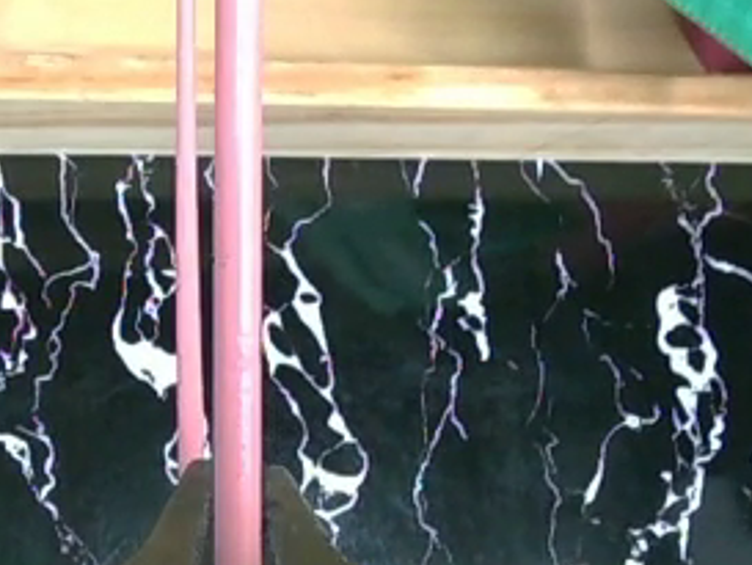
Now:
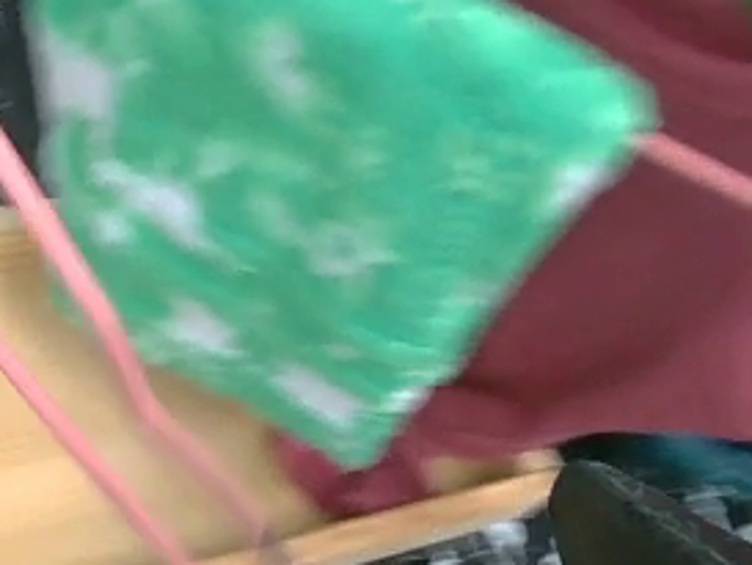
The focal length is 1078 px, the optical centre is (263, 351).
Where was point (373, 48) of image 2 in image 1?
out of view
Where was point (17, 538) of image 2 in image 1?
[333, 8]
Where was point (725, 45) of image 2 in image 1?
out of view
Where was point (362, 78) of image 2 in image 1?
out of view
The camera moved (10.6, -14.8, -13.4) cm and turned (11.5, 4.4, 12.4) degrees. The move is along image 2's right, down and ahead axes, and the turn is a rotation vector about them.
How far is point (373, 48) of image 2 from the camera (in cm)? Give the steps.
In image 1: out of view, so can't triangulate
Depth by eye ≈ 30.9 cm
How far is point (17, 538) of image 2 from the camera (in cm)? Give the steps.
In image 1: (333, 8)
Lens distortion: small
Corrected for the turn = (333, 8) rotated by (-11.5, -4.4, -12.4) degrees = (200, 235)
Shift in y = 235 - 538 = -303 px
Pixels from centre = 235 - 351 = -116 px
Depth = (focal length * move down - pixels from centre * move ahead) / shift = (1078 * (-14.8) - (-116) * (-13.4)) / (-303) = (-15954.4 - 1554.4) / (-303) = -17508.8 / (-303) = 57.8 cm
